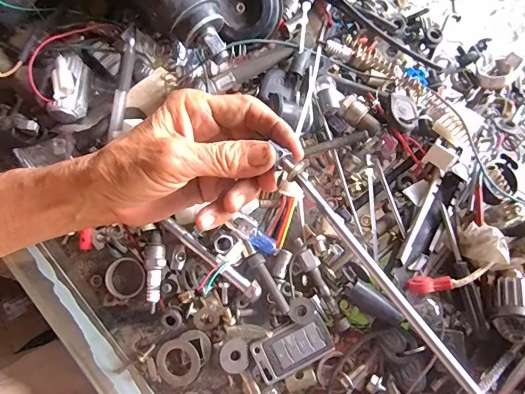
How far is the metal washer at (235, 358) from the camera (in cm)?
27.6
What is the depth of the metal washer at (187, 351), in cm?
28.1
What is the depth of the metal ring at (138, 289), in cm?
29.0
